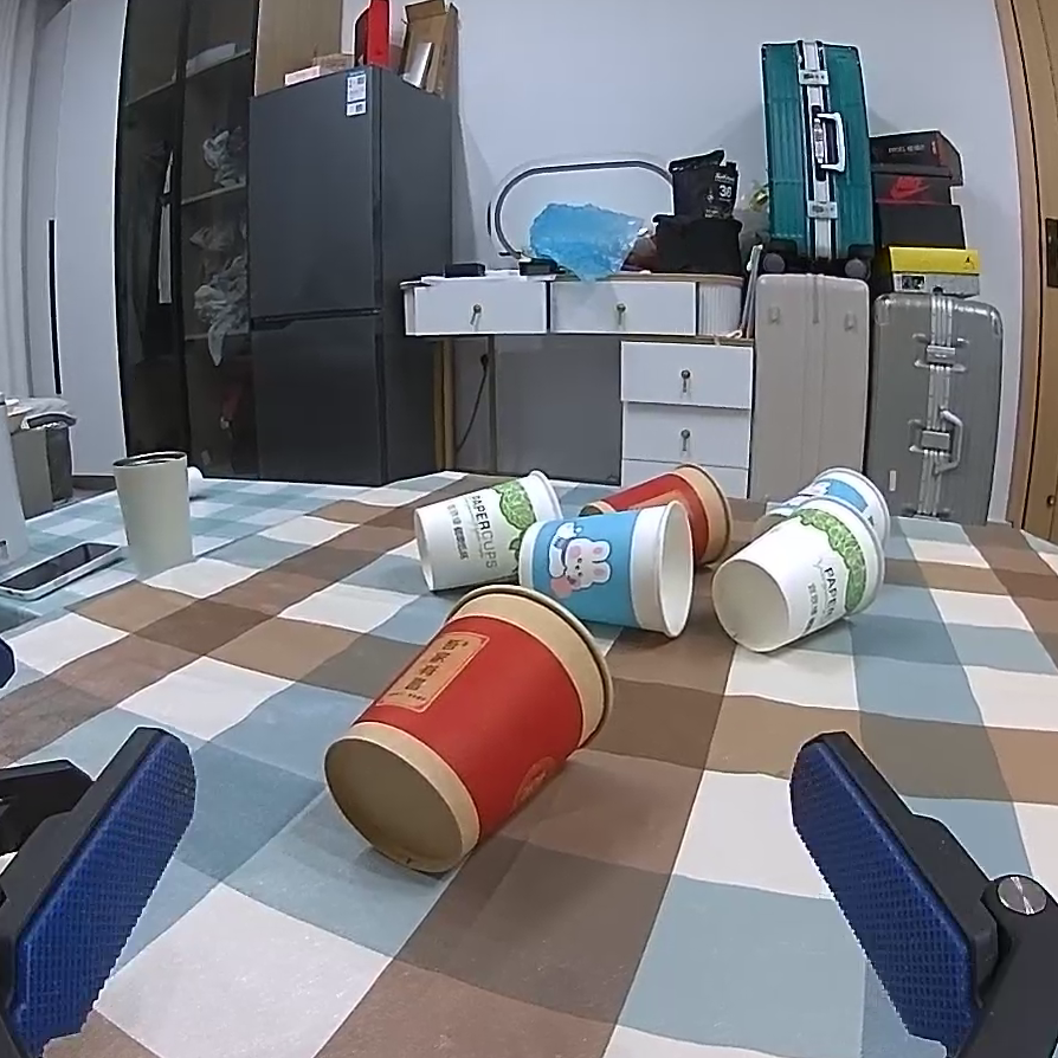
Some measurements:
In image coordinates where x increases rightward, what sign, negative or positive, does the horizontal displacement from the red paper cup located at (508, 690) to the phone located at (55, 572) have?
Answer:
negative
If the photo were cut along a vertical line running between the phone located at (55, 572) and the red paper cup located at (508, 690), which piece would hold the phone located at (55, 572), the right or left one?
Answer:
left
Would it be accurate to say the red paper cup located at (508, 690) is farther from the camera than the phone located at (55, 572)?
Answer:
no
